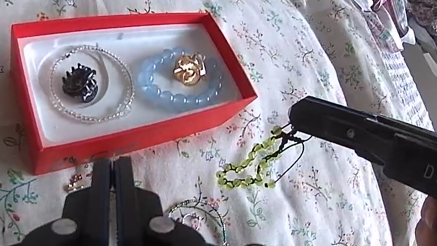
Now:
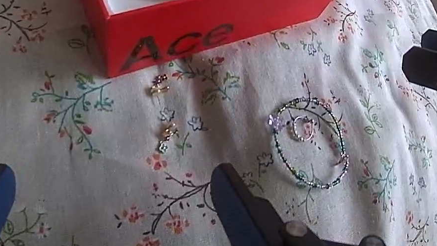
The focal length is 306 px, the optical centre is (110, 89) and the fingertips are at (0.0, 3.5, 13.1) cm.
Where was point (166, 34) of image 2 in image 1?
[84, 154]
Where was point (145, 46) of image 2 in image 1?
[67, 160]
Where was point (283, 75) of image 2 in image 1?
[179, 179]
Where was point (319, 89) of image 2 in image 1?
[210, 190]
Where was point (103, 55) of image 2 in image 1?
[32, 162]
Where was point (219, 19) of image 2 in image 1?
[130, 142]
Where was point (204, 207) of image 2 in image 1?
out of view
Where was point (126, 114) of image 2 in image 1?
[47, 206]
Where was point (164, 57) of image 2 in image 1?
[81, 162]
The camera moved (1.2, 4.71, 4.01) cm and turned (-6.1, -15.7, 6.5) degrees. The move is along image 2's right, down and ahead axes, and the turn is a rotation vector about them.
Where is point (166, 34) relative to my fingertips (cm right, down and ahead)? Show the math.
Match in image 1: (84, 154)
Lens distortion: small
Without the rotation = (84, 154) rotated by (6.1, 15.7, -6.5) degrees = (174, 119)
Parallax in y = 119 − 34 = 85 px
Pixels from centre = 119 − 89 = 30 px
Depth = (focal length × move down − pixels from centre × move ahead) / parallax = (306 × 4.71 − 30 × 4.01) / 85 = (1441.26 − 120.3) / 85 = 1320.96 / 85 = 15.5 cm
Right of the camera = (x − centre x) × depth / focal length = (166 − 110) × 15.5 / 306 = 2.8 cm
Down from the camera = (y − centre y) × depth / focal length = (34 − 89) × 15.5 / 306 = -2.8 cm
Offset = (right, down, depth) − fingertips = (2.8, -2.8, 15.5) − (0.0, 3.5, 13.1) = (2.8, -6.3, 2.4) cm
If I closed now, would that point be between the fingertips? no
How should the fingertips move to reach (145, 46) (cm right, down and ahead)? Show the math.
Match in image 1: (67, 160)
Lens distortion: small
Without the rotation = (67, 160) rotated by (6.1, 15.7, -6.5) degrees = (158, 126)
Parallax in y = 126 − 46 = 80 px
Pixels from centre = 126 − 89 = 37 px
Depth = (focal length × move down − pixels from centre × move ahead) / parallax = (306 × 4.71 − 37 × 4.01) / 80 = (1441.26 − 148.37) / 80 = 1292.89 / 80 = 16.2 cm
Right of the camera = (x − centre x) × depth / focal length = (145 − 110) × 16.2 / 306 = 1.9 cm
Down from the camera = (y − centre y) × depth / focal length = (46 − 89) × 16.2 / 306 = -2.3 cm
Offset = (right, down, depth) − fingertips = (1.9, -2.3, 16.2) − (0.0, 3.5, 13.1) = (1.9, -5.8, 3.1) cm
If I closed now, would that point be between the fingertips? no
